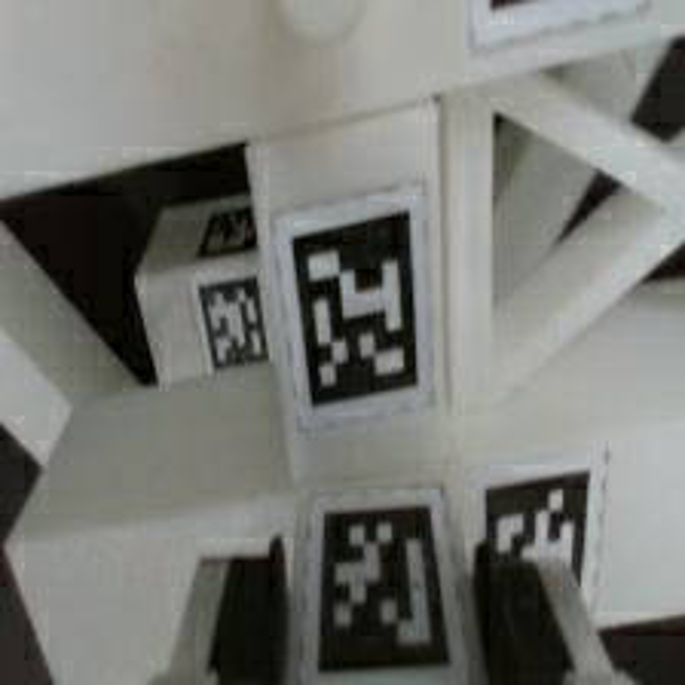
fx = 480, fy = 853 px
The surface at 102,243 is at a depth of 19.7 centimetres.
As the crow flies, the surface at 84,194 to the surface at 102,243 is 1.3 centimetres.
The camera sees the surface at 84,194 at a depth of 19.1 centimetres.
